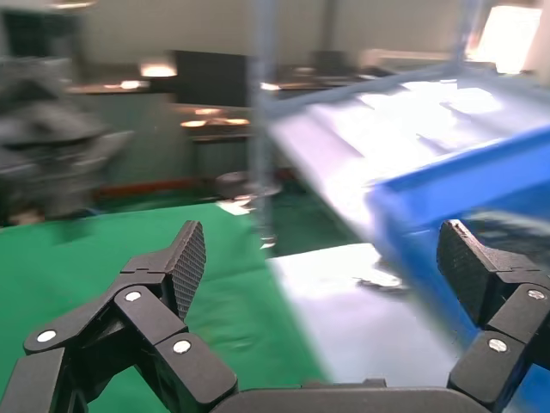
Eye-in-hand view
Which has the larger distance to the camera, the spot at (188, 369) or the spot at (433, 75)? the spot at (433, 75)
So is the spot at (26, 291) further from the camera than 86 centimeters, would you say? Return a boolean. false
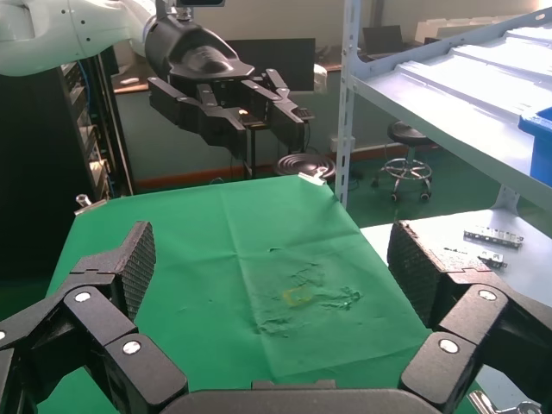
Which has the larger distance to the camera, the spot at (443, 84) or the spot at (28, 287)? the spot at (28, 287)
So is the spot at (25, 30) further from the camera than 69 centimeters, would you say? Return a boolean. false
